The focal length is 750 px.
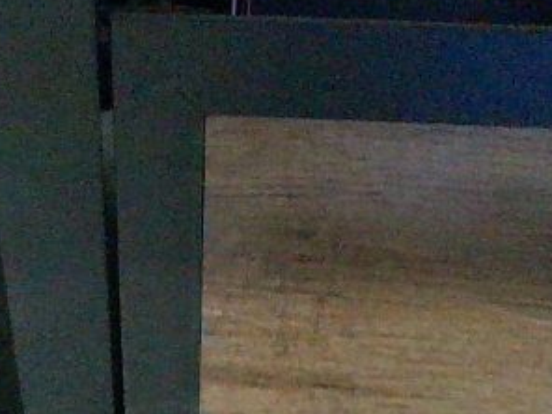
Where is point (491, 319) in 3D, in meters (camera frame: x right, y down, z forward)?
(0.072, 0.038, 0.253)

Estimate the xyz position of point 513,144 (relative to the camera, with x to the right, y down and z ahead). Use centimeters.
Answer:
(6.8, -1.7, 22.4)

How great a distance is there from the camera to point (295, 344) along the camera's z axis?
253mm

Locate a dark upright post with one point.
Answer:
(32, 319)

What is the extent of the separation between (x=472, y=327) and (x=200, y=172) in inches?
4.23

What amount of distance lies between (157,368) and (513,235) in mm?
125

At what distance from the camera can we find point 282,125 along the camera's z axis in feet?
0.70

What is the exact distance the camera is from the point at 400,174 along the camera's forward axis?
0.741ft

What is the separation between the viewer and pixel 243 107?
0.21 metres

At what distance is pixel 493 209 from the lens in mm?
233

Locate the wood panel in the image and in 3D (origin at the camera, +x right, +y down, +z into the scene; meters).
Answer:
(489, 413), at (0.078, 0.075, 0.271)

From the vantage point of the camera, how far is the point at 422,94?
8.21 inches

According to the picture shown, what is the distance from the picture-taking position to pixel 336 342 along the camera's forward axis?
0.25 meters

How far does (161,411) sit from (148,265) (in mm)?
64

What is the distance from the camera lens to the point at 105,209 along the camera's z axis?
0.23m

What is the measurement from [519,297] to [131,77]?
0.14 metres
